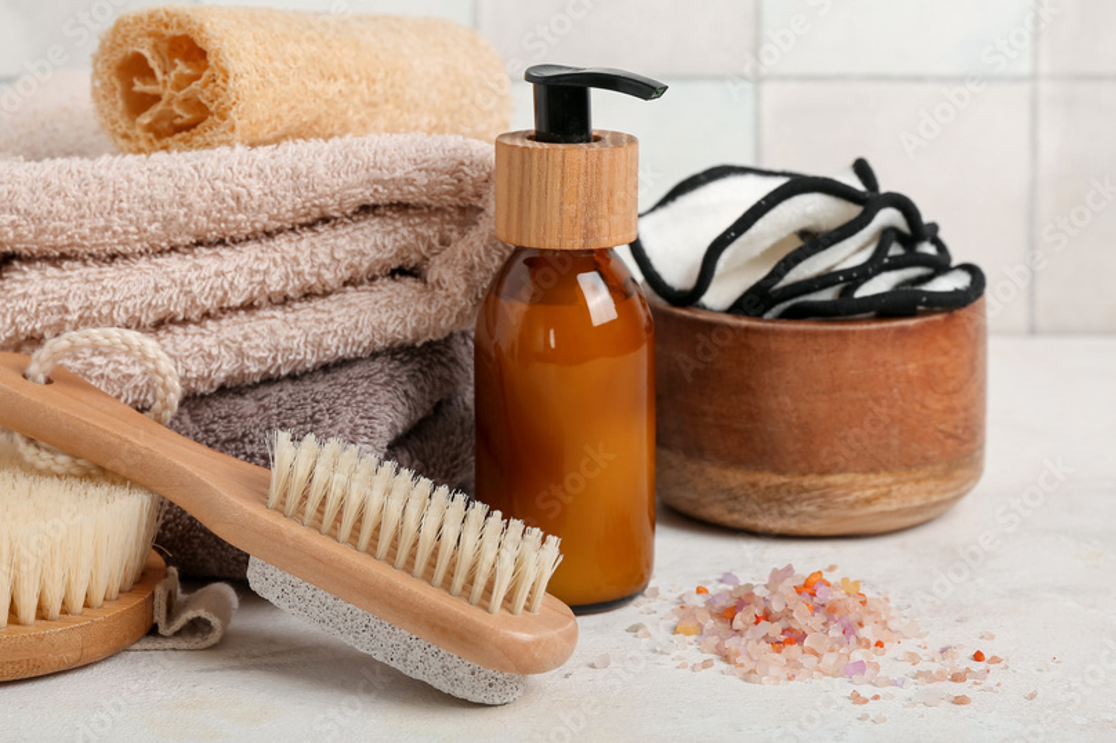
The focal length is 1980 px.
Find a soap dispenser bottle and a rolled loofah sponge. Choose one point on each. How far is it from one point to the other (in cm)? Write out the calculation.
Soap dispenser bottle: pixel (569, 343), depth ≈ 61.4 cm
Rolled loofah sponge: pixel (292, 76), depth ≈ 64.5 cm
Offset in the image plane ≈ 12.3 cm
Depth offset = 64.5 - 61.4 = 3.1 cm
Total distance = √(offset in the image plane² + depth offset²) = √(12.3² + 3.1²) = 12.7 cm
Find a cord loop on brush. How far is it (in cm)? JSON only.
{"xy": [98, 341], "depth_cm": 61.2}
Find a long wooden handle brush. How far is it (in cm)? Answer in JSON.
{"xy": [325, 536], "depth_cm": 57.2}
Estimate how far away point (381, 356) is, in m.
0.665
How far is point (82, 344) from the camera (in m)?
0.613
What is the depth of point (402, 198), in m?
0.656
